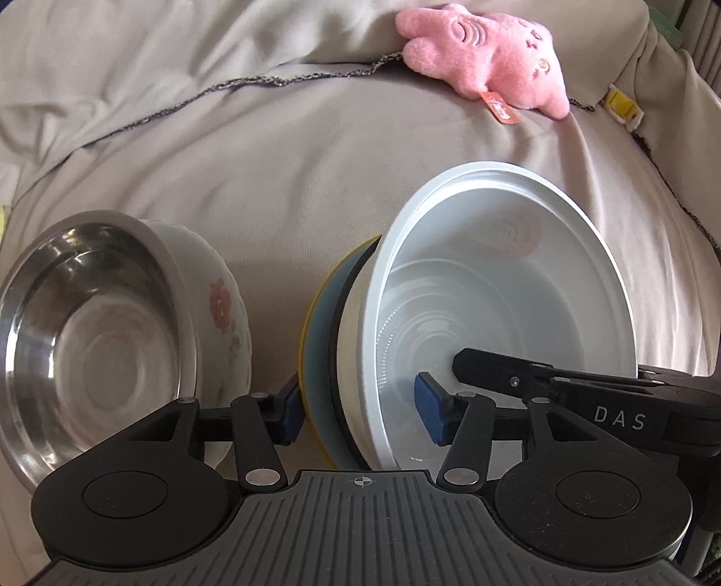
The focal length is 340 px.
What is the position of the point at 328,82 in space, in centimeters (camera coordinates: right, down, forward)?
(-3.6, -23.8, 31.8)

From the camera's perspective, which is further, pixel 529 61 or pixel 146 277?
pixel 529 61

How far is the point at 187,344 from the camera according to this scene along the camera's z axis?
0.134m

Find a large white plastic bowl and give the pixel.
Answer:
[517,270]

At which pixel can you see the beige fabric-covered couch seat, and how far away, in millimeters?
[315,189], 255 millimeters

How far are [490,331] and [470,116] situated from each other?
27.1 cm

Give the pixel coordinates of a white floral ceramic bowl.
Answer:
(216, 307)

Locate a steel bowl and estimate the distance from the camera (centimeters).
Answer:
(90,325), 17.4 centimeters

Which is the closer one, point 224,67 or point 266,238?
point 266,238

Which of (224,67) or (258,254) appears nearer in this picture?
(258,254)

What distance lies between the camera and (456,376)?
15.8 cm

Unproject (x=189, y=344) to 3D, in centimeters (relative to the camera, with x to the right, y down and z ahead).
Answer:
(-7.5, 2.0, 13.4)

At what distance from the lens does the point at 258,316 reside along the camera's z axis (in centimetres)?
21.3

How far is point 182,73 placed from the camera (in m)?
0.283

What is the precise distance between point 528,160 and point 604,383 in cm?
27.4

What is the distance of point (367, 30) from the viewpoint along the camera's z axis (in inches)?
12.12

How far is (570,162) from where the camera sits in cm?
31.0

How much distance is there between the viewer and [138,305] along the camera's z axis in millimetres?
181

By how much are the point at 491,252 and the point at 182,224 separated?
0.719 feet

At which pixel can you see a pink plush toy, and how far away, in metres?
[487, 58], 0.295 metres

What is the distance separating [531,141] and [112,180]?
43.3cm

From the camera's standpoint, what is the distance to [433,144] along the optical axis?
0.955ft
